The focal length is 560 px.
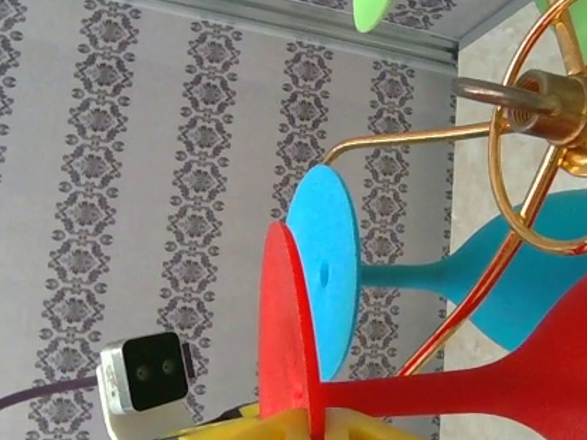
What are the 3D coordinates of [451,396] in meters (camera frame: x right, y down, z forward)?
(0.034, 0.038, 0.117)

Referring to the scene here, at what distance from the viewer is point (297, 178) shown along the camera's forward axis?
781 millimetres

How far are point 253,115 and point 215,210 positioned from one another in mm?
142

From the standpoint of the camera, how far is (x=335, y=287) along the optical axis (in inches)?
6.86

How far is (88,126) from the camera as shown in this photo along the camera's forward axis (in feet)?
2.326

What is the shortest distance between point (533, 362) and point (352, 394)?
0.139 ft

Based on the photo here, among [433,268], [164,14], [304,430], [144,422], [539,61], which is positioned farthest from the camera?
[164,14]

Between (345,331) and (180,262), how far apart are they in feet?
1.926

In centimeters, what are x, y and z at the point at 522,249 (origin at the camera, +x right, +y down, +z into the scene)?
(8.5, 1.1, 20.2)

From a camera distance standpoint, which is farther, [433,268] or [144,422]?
[144,422]

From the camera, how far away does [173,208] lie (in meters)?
0.729

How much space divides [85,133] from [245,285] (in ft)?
0.920

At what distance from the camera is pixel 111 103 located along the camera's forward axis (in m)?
0.719

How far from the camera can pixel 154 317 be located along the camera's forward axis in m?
0.710

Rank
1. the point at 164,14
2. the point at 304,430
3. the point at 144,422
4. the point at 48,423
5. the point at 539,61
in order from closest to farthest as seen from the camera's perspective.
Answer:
the point at 304,430 → the point at 144,422 → the point at 539,61 → the point at 48,423 → the point at 164,14

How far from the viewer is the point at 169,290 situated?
2.356 feet

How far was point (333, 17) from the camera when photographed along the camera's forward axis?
787 mm

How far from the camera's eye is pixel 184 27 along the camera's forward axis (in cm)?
75.4

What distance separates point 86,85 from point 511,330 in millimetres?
648

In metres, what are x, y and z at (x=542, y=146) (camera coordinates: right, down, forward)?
(0.269, -0.079, 0.593)

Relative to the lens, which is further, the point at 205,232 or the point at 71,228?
the point at 205,232

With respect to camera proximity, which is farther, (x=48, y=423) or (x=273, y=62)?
(x=273, y=62)

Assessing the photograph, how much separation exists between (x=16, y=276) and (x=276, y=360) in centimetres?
63.9
